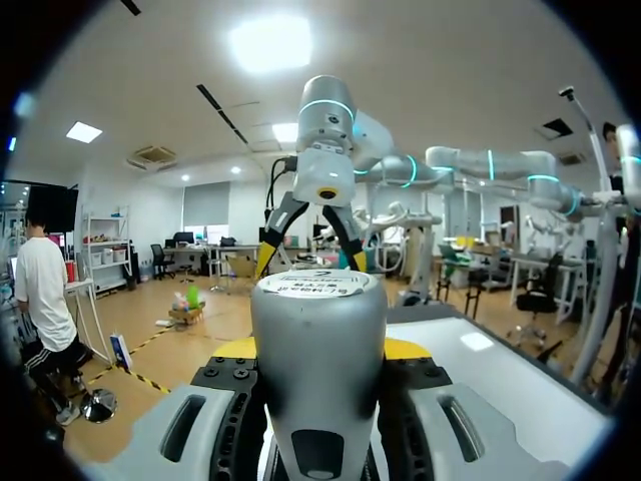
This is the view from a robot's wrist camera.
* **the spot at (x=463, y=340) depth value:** 42.9 centimeters.
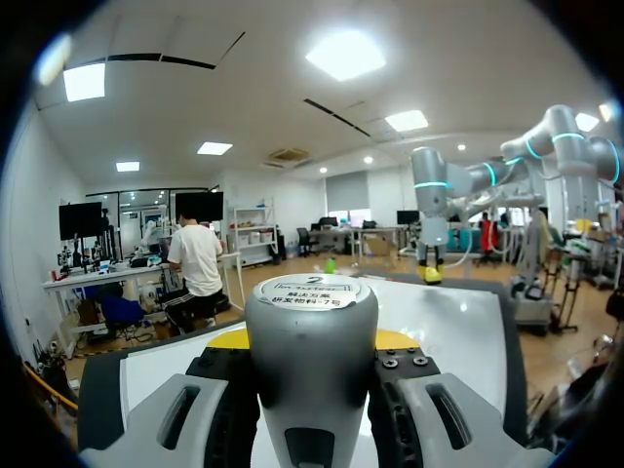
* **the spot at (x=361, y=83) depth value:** 188.3 centimeters.
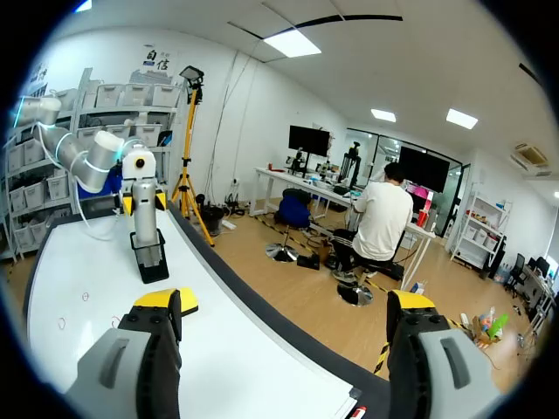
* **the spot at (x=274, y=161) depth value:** 356.1 centimeters.
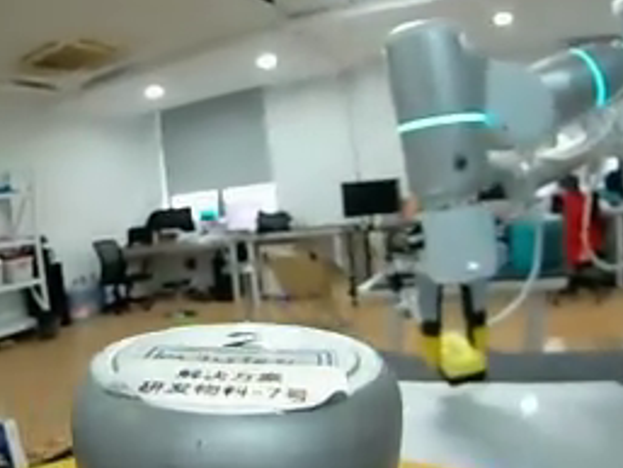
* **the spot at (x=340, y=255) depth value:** 530.4 centimeters.
